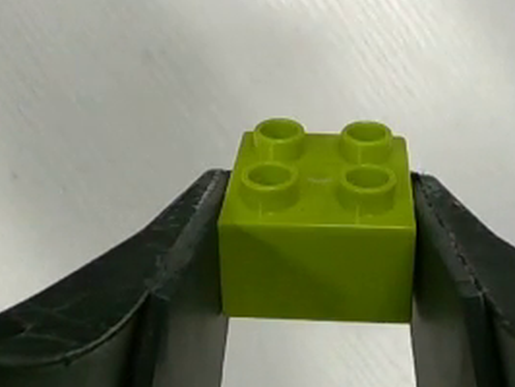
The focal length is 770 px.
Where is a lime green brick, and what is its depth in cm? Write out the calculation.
Pixel: (316, 215)
Edge pixels: (221, 216), (413, 223)
Span in the image = √((413 - 221)² + (223 - 216)²) = 192 px
True span ≈ 3.0 cm
Depth = focal length · true span / span in the image = 770 · 3.0 / 192 = 12.0 cm
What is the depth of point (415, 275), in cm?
12.7
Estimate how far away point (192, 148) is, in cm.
29.9
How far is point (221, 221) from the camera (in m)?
0.122
